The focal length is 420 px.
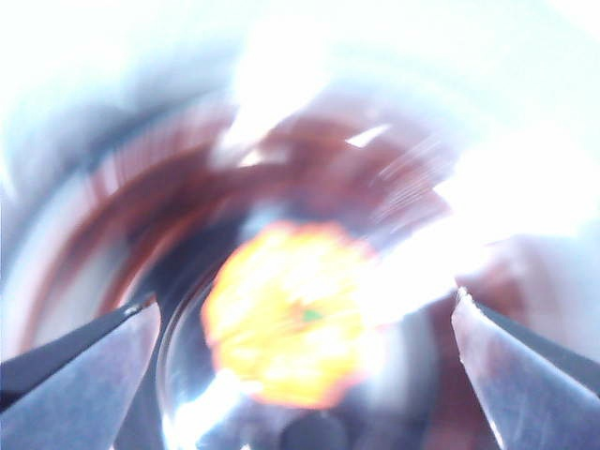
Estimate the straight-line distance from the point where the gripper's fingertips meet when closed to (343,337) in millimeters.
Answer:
54

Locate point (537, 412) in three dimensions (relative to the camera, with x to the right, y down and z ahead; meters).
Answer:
(0.051, 0.042, 0.094)

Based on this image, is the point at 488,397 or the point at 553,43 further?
the point at 553,43

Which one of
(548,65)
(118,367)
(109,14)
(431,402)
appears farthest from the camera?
(548,65)

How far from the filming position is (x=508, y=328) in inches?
4.29

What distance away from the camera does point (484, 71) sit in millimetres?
361

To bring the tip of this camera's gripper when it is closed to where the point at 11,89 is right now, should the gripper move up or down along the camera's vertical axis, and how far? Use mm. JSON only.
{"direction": "up", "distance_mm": 125}

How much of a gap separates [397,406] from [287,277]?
11.9 cm

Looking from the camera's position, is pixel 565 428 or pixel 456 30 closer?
pixel 565 428

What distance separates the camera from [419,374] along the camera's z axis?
0.815 feet

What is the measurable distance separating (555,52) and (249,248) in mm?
349

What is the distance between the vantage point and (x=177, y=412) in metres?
0.235

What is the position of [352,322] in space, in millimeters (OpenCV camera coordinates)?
(19, 43, 183)

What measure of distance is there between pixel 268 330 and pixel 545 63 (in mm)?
349

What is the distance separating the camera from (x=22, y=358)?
88mm

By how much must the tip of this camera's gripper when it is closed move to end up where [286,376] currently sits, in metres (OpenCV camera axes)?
(-0.009, 0.037, 0.042)

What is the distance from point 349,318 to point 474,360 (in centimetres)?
7.1

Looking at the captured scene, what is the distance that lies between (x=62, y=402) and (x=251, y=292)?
9.7 cm

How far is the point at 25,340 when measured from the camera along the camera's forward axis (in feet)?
0.534

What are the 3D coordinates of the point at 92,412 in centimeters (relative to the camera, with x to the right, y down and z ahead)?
(-4.9, 4.3, 9.6)

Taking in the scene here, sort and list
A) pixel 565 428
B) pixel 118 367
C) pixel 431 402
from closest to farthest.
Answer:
pixel 565 428
pixel 118 367
pixel 431 402

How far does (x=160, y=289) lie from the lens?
0.238 metres

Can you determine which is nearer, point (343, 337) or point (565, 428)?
point (565, 428)

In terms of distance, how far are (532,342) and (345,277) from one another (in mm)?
95

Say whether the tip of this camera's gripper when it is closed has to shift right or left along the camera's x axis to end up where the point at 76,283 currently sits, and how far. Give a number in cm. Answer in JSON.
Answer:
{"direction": "left", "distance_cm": 10.6}

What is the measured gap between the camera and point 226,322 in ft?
0.579

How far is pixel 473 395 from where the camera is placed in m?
0.229
